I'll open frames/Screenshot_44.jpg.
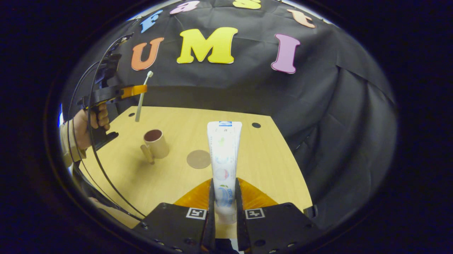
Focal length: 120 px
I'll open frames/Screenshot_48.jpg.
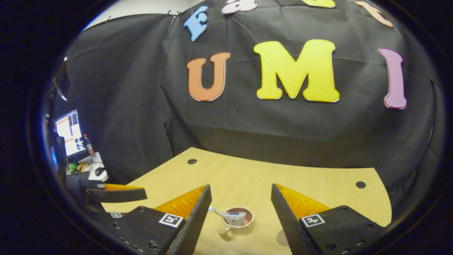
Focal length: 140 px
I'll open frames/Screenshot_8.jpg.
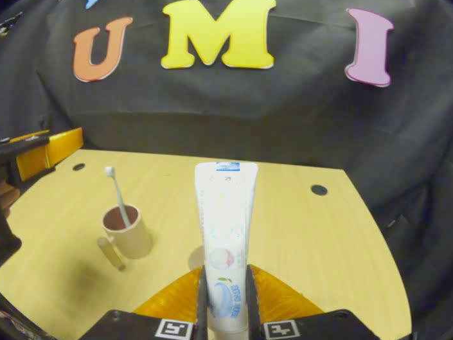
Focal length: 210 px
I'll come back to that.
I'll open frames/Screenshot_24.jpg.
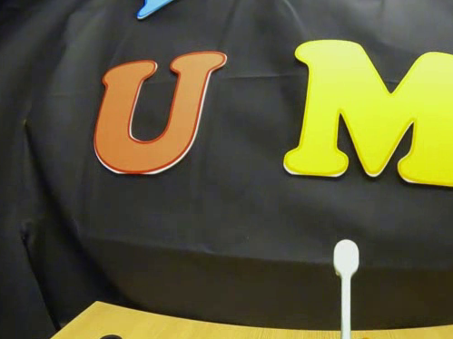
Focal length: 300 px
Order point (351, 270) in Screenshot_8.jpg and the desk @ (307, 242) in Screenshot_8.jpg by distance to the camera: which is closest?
point (351, 270) in Screenshot_8.jpg
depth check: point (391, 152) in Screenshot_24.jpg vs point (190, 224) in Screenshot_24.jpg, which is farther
point (190, 224) in Screenshot_24.jpg
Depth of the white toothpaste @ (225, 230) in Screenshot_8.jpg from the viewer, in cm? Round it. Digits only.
11
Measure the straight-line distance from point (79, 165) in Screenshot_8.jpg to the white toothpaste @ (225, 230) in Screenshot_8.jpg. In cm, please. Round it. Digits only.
77
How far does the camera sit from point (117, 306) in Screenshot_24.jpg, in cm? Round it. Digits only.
54
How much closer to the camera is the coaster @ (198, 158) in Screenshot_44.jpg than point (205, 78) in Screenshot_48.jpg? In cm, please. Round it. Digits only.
29
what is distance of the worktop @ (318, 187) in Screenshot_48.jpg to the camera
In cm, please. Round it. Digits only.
38
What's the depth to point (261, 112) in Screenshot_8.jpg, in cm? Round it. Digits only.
59
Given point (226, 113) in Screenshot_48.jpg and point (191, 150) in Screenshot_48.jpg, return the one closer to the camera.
point (226, 113) in Screenshot_48.jpg
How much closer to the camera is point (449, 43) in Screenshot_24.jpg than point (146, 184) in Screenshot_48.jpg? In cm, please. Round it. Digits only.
8
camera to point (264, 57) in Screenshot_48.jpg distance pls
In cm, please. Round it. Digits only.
50
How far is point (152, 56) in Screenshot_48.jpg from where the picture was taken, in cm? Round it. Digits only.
66
